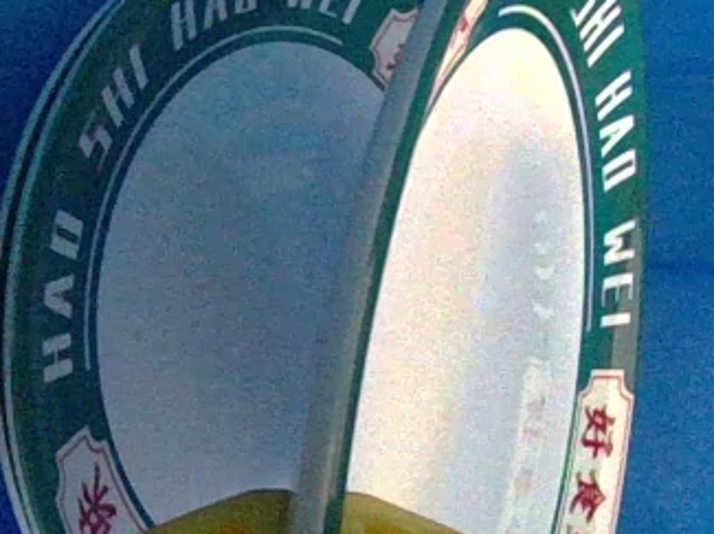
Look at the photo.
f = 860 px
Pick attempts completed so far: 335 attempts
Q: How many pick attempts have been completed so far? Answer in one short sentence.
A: So far, 335 attempts have been completed.
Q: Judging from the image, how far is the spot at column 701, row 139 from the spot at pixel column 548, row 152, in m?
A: 0.10 meters.
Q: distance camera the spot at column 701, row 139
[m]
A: 0.26 meters.
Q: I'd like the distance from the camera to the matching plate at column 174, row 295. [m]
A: 0.18 meters.
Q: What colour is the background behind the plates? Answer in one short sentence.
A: The background is blue.
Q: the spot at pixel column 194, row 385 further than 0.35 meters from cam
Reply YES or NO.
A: NO.
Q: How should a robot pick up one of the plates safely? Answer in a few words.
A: Grip the rim gently.
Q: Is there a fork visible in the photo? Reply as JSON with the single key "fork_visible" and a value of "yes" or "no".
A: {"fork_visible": "no"}
